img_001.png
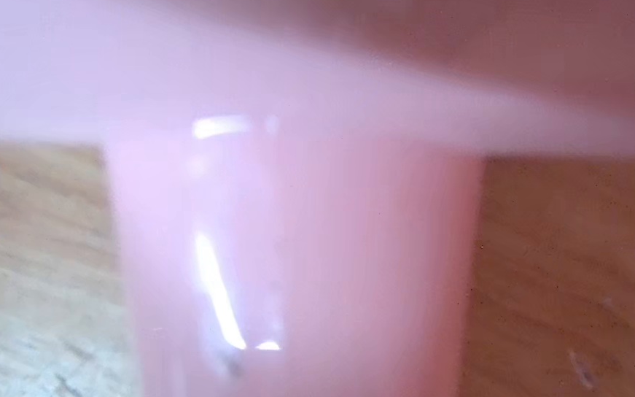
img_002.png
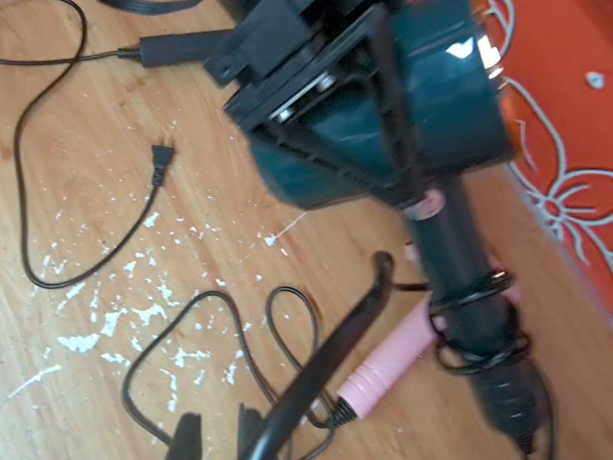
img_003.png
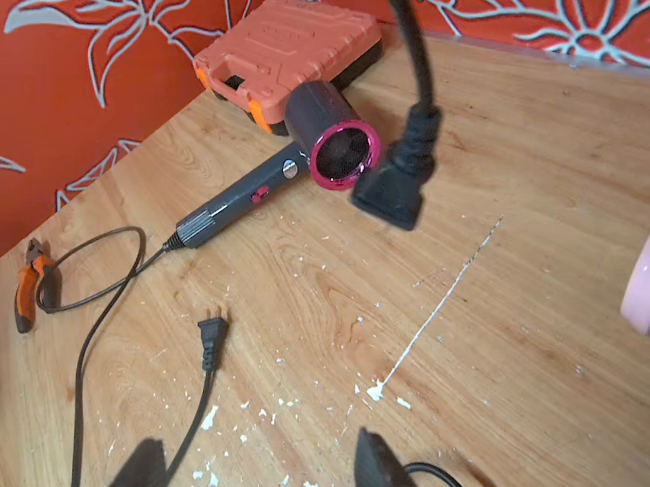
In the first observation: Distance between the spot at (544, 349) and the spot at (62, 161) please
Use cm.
8.9 centimeters
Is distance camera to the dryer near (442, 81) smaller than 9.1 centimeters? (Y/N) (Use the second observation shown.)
N
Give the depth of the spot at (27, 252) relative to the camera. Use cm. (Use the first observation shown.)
8.6 centimeters
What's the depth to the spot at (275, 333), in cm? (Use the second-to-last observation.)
46.5 centimeters
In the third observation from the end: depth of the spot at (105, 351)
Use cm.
8.8 centimeters
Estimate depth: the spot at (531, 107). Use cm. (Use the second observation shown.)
62.9 centimeters
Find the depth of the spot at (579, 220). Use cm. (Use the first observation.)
8.2 centimeters
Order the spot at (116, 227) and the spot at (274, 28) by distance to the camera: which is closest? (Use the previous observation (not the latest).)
The spot at (274, 28)
